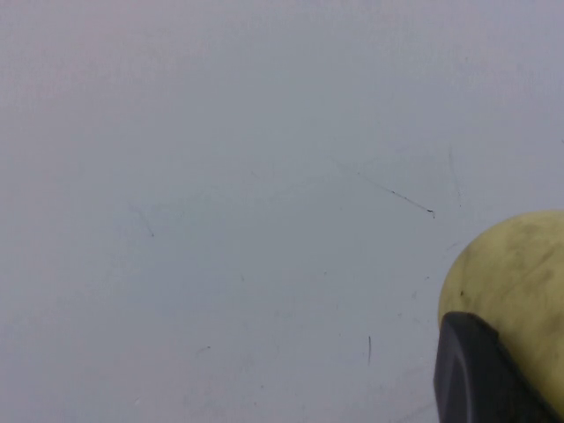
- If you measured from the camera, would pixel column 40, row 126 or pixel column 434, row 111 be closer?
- Pixel column 40, row 126.
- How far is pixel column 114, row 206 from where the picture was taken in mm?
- Approximately 483mm.
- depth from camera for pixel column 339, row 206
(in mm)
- Approximately 515mm.
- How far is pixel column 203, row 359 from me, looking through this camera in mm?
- Approximately 476mm.
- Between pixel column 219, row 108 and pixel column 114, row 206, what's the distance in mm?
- Approximately 131mm.
